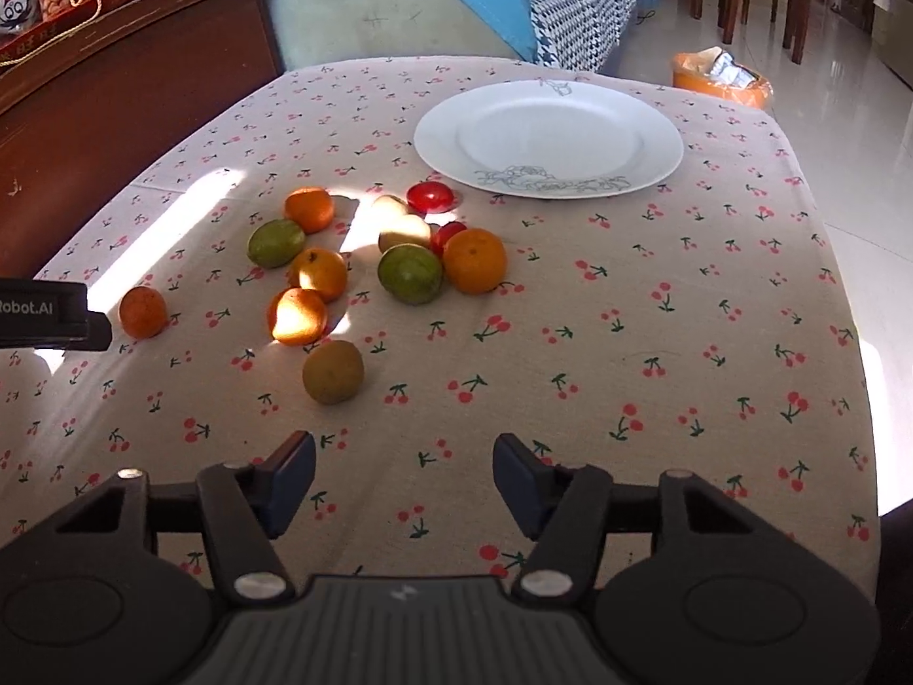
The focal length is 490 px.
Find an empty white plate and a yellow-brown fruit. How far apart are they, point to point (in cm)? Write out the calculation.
Empty white plate: pixel (548, 139), depth ≈ 34.4 cm
Yellow-brown fruit: pixel (334, 371), depth ≈ 20.9 cm
Difference in the image plane ≈ 21.7 cm
Depth difference = 34.4 - 20.9 = 13.5 cm
Distance = sqrt(difference in the image plane^2 + depth difference^2) = sqrt(21.7^2 + 13.5^2) = 25.6 cm
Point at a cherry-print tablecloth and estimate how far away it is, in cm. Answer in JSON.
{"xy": [639, 294], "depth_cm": 23.3}
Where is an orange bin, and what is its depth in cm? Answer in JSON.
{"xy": [720, 76], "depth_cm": 62.3}
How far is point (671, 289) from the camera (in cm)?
23.0
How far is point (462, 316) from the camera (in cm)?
24.1
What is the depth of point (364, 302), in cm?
26.0
